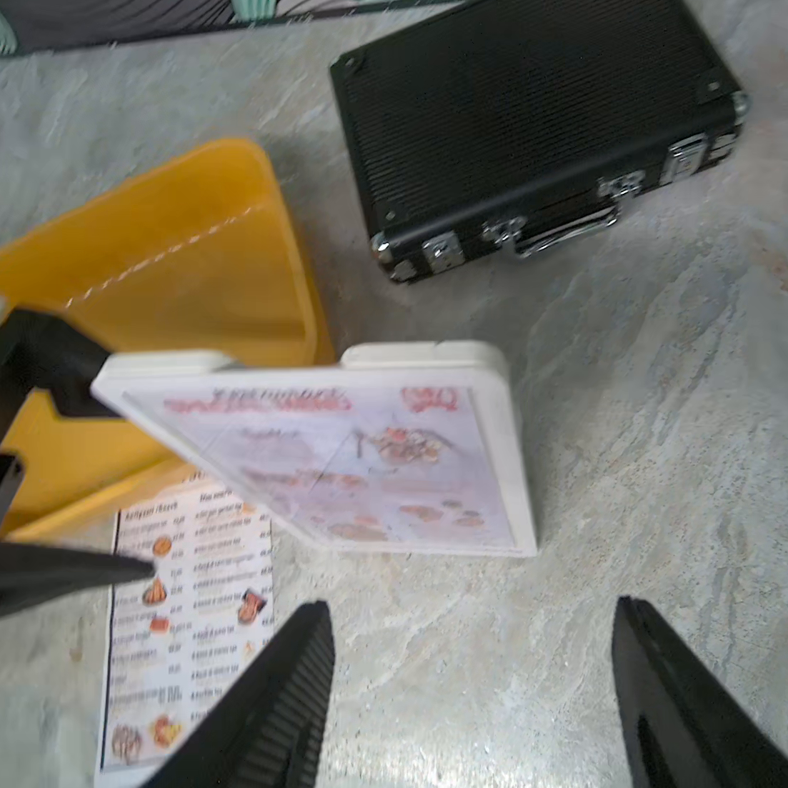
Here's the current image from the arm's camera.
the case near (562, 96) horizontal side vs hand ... Right
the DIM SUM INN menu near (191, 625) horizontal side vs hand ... Left
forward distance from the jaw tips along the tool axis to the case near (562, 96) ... 35.5 centimeters
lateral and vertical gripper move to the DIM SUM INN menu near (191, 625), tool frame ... Left: 20.4 centimeters, down: 24.0 centimeters
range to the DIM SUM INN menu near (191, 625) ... 35.9 centimeters
